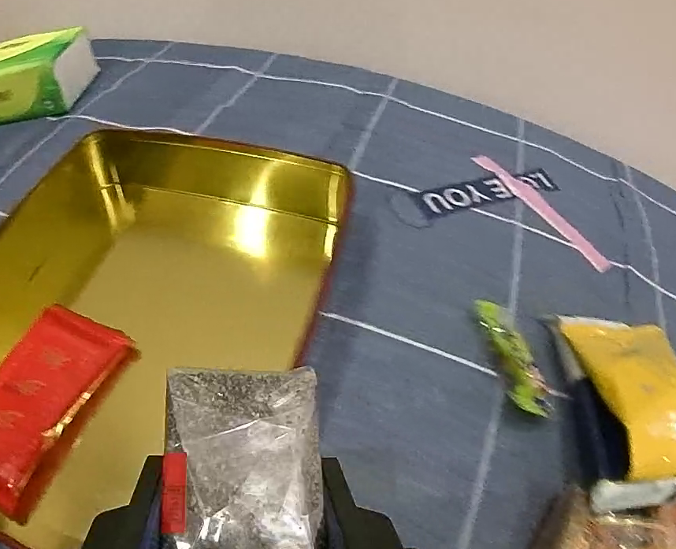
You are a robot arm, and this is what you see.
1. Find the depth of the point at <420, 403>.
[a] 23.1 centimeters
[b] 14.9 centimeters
a
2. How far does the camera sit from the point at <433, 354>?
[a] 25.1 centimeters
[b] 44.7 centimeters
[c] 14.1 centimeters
a
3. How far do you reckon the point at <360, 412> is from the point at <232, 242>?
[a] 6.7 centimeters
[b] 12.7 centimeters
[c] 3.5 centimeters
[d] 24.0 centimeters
b
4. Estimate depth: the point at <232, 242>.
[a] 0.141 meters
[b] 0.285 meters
b
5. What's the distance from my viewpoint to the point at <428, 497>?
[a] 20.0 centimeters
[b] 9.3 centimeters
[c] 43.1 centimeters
a
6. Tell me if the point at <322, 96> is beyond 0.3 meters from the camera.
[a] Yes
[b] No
a
